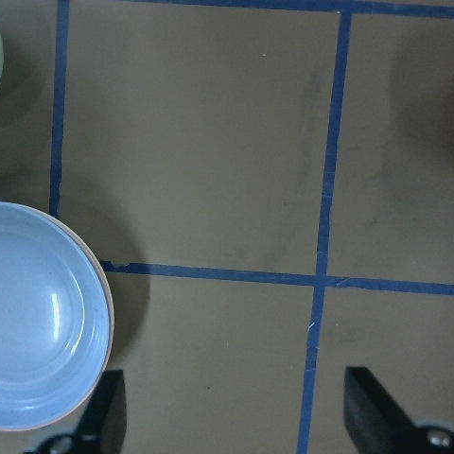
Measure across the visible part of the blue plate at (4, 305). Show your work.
Real size ≈ 20.0 cm
Edge pixels: (4, 202), (4, 429)
Size in the image = 429 − 202 = 227 px
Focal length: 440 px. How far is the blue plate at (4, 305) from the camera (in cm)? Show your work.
Depth = focal length × real size / size in the image = 440 × 20.0 / 227 = 38.8 cm
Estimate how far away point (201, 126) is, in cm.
38.6
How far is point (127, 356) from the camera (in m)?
0.411
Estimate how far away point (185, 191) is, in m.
0.393
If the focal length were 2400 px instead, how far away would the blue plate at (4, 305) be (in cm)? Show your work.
Depth = focal length × real size / size in the image = 2400 × 20.0 / 227 = 211.5 cm
